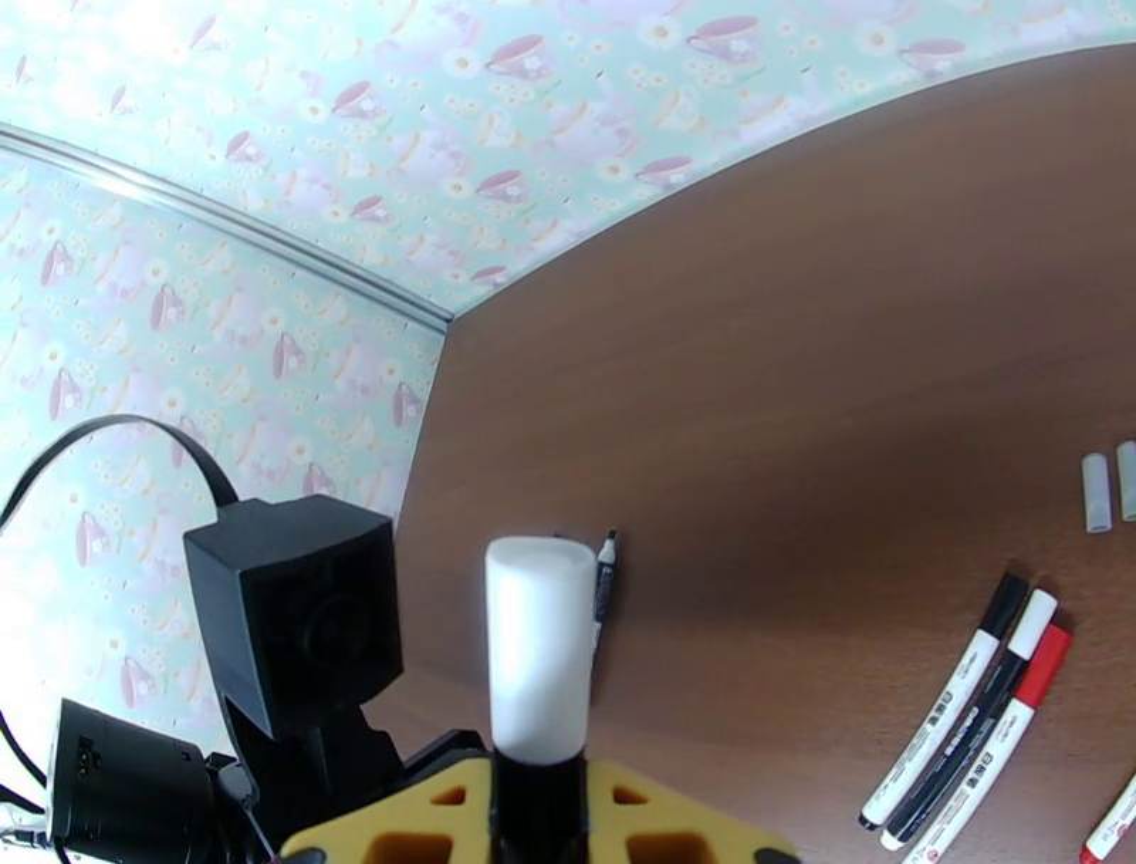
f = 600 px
Judging sizes from this photo as if everything were the same distance away, would you underestimate or overestimate the size of the white cap at (538,577) relative to the black cap at (1011,591)? Answer: overestimate
Would the white cap at (538,577) need a longer hook than the black cap at (1011,591) to pull it in to the camera? Answer: no
Suppose a light puff of air blows the white cap at (538,577) slightly toward the camera's left. Do the white cap at (538,577) and the black cap at (1011,591) end up closer together or further apart? Answer: further apart
